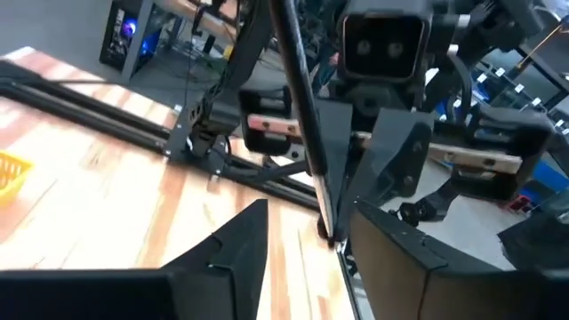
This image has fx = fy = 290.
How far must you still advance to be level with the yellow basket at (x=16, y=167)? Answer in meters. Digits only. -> 0.249
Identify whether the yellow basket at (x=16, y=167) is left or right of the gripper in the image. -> left
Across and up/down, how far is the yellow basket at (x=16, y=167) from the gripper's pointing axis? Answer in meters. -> left 0.363, down 0.077
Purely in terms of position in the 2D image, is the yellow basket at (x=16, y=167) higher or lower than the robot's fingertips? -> higher
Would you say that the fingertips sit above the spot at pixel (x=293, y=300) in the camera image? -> yes
